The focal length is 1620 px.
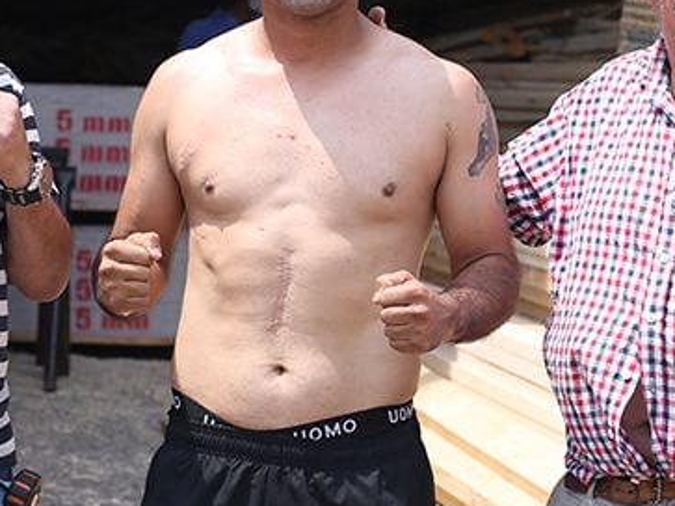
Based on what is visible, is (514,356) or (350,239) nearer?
(350,239)

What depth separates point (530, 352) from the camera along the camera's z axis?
517 cm

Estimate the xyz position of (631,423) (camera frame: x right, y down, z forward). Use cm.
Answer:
(51, 30, 287)

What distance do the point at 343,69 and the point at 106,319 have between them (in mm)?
7161

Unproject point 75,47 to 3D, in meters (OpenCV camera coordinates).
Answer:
(-2.18, -1.71, 13.37)

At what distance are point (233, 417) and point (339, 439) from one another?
0.19 metres

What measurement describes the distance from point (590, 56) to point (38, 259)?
6579 millimetres

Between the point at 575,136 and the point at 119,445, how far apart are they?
17.4 ft

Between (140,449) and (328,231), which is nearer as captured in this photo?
(328,231)

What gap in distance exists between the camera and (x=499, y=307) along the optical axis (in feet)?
9.57

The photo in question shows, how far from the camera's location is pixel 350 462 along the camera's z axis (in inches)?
113

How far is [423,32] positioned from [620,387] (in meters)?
9.58

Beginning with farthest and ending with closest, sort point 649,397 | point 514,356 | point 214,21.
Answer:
point 214,21 → point 514,356 → point 649,397

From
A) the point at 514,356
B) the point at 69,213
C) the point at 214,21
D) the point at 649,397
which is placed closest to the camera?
the point at 649,397

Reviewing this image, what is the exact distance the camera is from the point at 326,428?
289 centimetres

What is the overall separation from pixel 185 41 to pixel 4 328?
5.03 metres

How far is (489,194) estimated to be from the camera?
119 inches

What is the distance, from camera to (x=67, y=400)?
8927 millimetres

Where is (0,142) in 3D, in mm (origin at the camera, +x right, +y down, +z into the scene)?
(-569, -187, 2730)

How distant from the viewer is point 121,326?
10.1 metres

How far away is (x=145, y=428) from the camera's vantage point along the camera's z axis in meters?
8.37

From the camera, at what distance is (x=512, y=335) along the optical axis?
5.39 meters

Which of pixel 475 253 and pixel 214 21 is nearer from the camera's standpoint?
pixel 475 253
